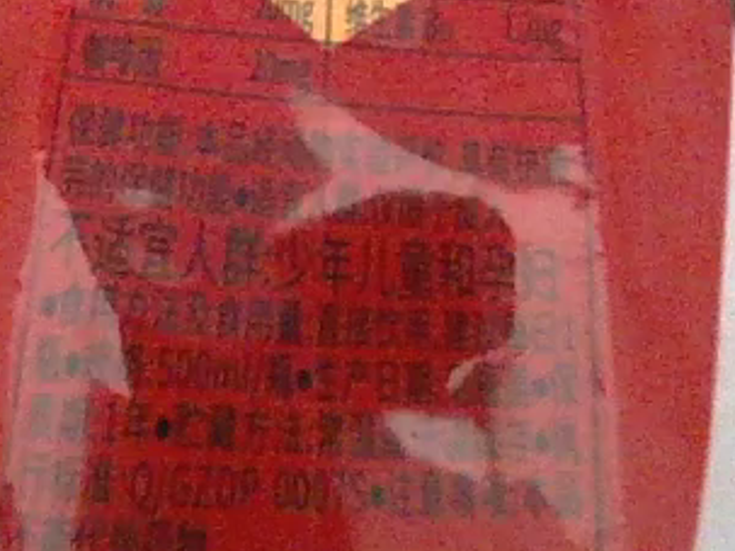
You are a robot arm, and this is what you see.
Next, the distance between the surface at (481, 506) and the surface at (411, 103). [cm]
3 cm.
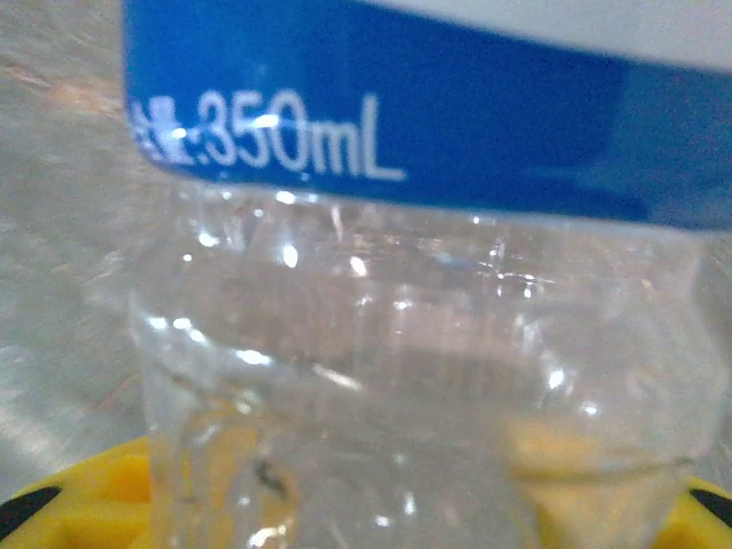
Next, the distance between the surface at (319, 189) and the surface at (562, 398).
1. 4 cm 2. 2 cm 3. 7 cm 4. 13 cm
4. 13 cm
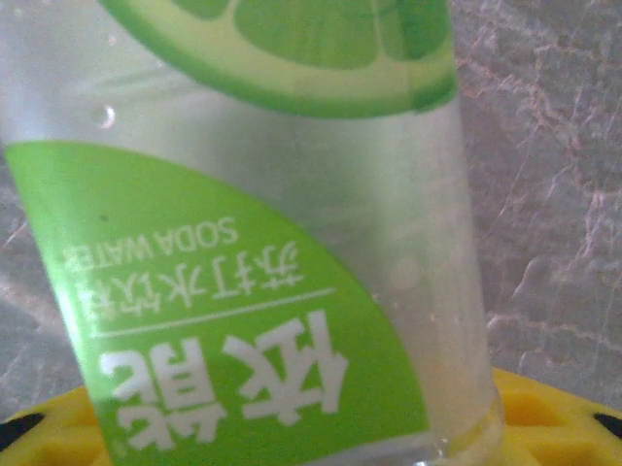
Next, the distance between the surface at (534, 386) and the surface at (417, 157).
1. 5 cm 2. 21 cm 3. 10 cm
1. 5 cm
